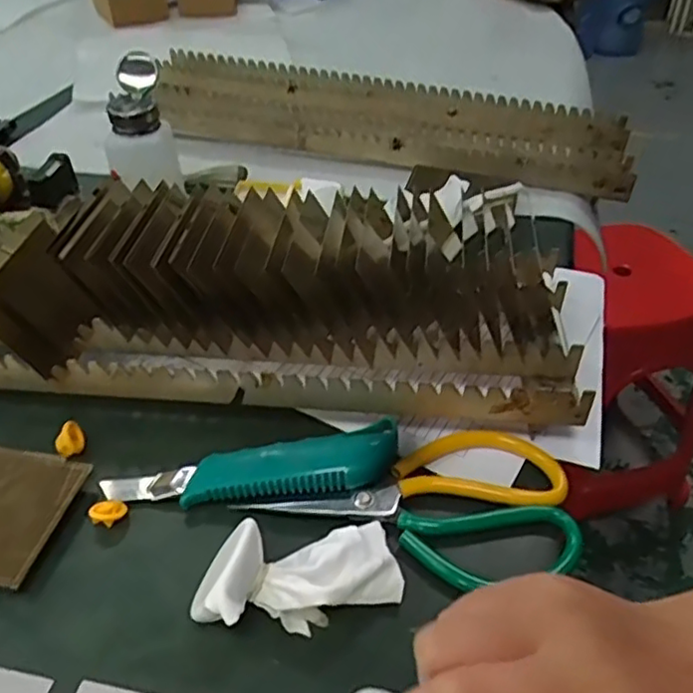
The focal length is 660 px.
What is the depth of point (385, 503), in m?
0.37
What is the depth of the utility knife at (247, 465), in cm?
39.3
